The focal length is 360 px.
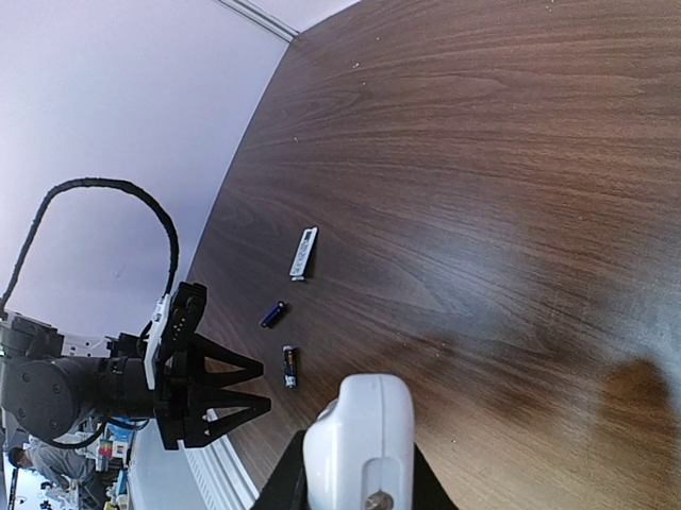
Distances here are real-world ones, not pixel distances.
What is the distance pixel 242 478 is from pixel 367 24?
2.118 ft

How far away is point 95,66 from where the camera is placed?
55.9cm

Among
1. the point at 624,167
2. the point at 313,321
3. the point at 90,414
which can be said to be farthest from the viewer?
the point at 313,321

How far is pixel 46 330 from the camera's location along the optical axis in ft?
0.812

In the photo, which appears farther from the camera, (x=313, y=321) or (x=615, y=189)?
(x=313, y=321)

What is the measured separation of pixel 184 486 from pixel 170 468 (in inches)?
3.36

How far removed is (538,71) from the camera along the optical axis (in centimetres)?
23.0

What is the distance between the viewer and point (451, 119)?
0.289 m

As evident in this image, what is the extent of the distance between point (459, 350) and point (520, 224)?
3.60 inches

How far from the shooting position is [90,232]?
635 millimetres

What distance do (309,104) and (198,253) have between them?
0.392 meters

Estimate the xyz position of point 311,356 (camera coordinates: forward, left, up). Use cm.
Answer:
(33.6, 3.3, -9.9)

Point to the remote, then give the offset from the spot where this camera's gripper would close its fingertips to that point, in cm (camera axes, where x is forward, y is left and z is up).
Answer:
(360, 436), offset (-3.6, -0.1, 2.3)

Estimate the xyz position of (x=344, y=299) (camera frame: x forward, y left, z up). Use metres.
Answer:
(0.324, 0.001, -0.042)

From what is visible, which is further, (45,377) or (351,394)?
(45,377)

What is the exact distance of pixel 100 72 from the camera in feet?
1.872

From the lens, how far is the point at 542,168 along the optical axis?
213 millimetres

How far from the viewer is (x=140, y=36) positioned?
598 millimetres
